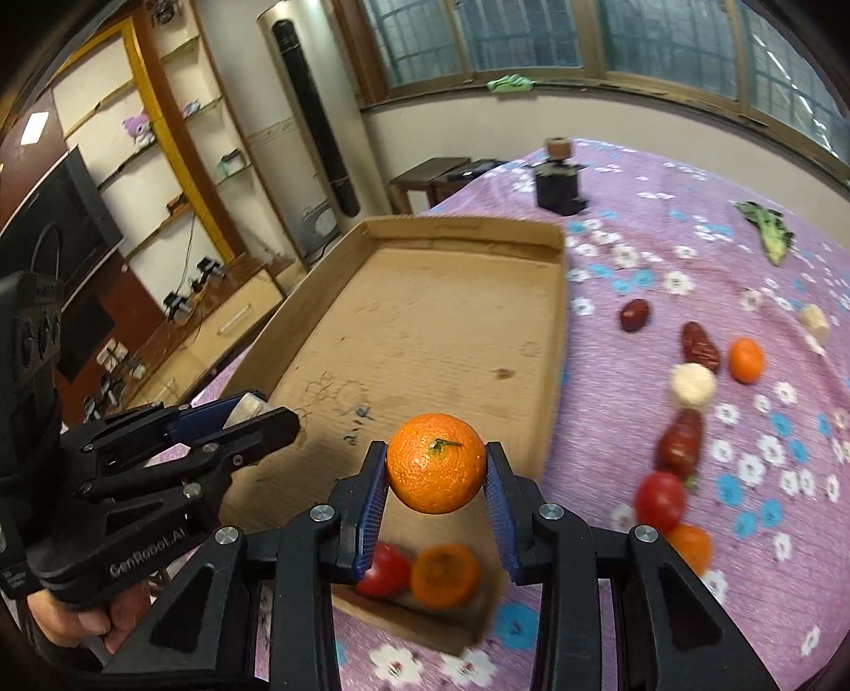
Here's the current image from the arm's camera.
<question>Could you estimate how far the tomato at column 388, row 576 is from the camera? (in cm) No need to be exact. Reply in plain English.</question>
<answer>The camera sees the tomato at column 388, row 576 at a depth of 12 cm.</answer>
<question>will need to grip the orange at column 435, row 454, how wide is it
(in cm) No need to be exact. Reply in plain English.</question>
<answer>From the image, the width of the orange at column 435, row 454 is estimated at 3 cm.</answer>
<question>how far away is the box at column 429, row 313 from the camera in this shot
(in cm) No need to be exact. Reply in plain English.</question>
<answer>The distance between the lens and the box at column 429, row 313 is 26 cm.</answer>
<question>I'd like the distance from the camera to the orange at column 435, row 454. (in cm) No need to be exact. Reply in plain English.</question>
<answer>In this image, the depth of the orange at column 435, row 454 is roughly 10 cm.</answer>
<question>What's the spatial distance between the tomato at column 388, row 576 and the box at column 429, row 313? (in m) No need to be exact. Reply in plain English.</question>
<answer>A straight line from the tomato at column 388, row 576 to the box at column 429, row 313 would be 0.19 m long.</answer>
